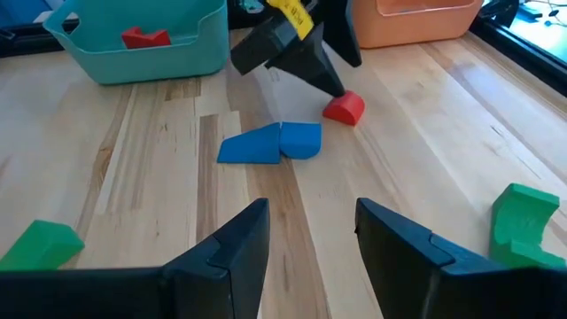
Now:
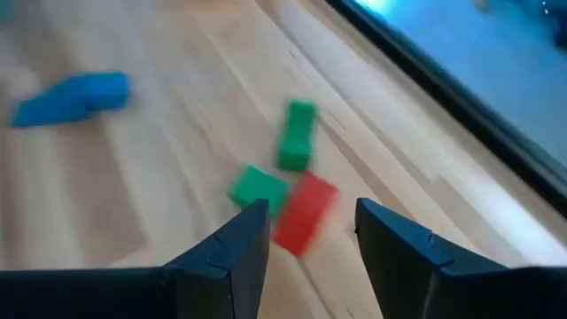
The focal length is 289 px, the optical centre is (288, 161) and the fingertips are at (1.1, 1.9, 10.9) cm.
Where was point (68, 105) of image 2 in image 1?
[264, 149]
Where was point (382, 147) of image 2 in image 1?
out of view
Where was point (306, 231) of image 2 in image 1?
out of view
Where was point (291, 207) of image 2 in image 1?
out of view
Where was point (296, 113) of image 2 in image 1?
[519, 203]
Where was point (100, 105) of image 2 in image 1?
[294, 153]
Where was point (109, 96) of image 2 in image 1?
[304, 145]
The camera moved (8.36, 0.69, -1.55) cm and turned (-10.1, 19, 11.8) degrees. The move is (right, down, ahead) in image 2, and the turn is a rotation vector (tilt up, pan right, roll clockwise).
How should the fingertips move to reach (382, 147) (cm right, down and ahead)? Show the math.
In image 1: out of view, so can't triangulate
Depth ≈ 28.1 cm
Right of the camera = (x − centre x) × depth ÷ focal length = (382 − 288) × 28.1 ÷ 289 = 9.1 cm
Down from the camera = (y − centre y) × depth ÷ focal length = (147 − 161) × 28.1 ÷ 289 = -1.4 cm
From the fingertips = (right, down, depth) − fingertips = (9.1, -1.4, 28.1) − (1.1, 1.9, 10.9) = (8.0, -3.3, 17.2) cm
Between the fingers? no
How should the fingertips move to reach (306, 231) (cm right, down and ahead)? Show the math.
In image 1: out of view, so can't triangulate
Depth ≈ 21.8 cm
Right of the camera = (x − centre x) × depth ÷ focal length = (306 − 288) × 21.8 ÷ 289 = 1.4 cm
Down from the camera = (y − centre y) × depth ÷ focal length = (231 − 161) × 21.8 ÷ 289 = 5.3 cm
From the fingertips = (right, down, depth) − fingertips = (1.4, 5.3, 21.8) − (1.1, 1.9, 10.9) = (0.3, 3.4, 10.9) cm
Between the fingers? no
